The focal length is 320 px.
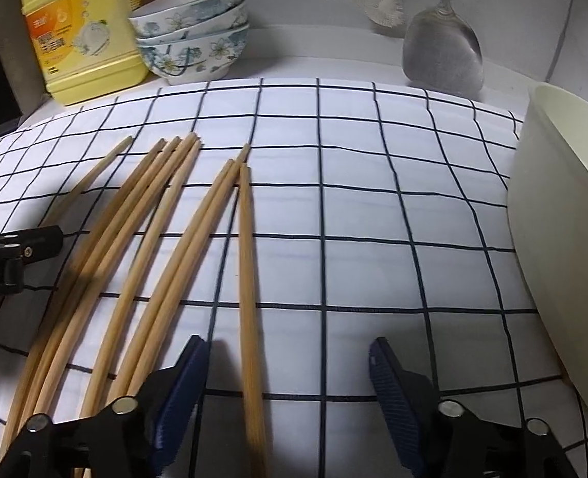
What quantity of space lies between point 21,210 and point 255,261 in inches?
7.64

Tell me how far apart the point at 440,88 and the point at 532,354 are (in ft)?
0.910

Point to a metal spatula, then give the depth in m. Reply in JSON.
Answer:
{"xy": [443, 50], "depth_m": 0.253}

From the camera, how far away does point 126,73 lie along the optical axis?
11.18 inches

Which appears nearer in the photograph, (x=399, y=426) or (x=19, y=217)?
(x=399, y=426)

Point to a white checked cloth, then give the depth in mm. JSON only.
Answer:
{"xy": [363, 209], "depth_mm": 171}

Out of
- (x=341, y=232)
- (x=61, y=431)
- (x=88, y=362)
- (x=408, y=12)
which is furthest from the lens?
(x=408, y=12)

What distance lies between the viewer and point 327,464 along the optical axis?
0.091 m

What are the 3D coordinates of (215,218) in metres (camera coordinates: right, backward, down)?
(-0.041, -0.164, -0.011)

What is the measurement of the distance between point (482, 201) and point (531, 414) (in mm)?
134

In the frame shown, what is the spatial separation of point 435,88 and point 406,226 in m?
0.218

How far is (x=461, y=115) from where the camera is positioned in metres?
0.236

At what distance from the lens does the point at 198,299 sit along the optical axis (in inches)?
5.27

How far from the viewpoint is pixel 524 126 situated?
0.145 metres

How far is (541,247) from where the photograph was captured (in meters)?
0.119

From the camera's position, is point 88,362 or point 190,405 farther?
point 88,362

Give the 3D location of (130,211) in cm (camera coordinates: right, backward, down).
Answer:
(-9.5, -16.8, -1.8)

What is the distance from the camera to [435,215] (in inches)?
6.73

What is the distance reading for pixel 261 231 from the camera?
0.159 meters
